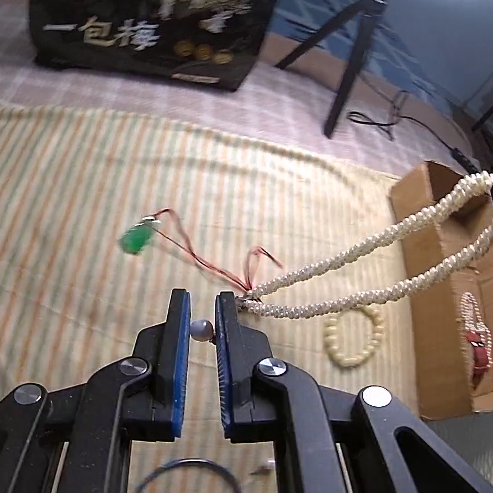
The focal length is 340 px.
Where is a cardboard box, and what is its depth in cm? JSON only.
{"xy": [445, 390], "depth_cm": 19.7}
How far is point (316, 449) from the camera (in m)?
0.052
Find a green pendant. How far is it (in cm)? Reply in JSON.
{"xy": [136, 238], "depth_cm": 23.9}
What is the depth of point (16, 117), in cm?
25.5
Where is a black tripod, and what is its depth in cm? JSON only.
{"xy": [369, 6], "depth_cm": 28.7}
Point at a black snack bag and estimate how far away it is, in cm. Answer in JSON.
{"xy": [114, 1], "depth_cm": 26.4}
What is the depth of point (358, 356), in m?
0.233
